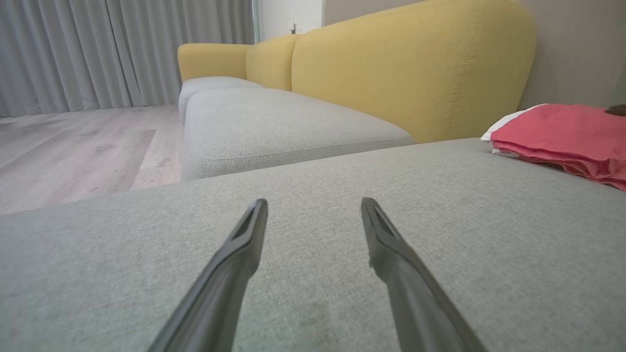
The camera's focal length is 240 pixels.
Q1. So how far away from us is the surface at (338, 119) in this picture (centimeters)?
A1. Roughly 62.5 centimeters.

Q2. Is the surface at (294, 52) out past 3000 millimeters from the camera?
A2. No.

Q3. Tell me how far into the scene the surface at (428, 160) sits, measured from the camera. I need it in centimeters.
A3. Roughly 29.9 centimeters.

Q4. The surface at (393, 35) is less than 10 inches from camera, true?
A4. No.

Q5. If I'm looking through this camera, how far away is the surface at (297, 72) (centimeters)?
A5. Roughly 136.7 centimeters.

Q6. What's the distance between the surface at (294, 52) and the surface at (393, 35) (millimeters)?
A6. Roughly 831 millimeters.

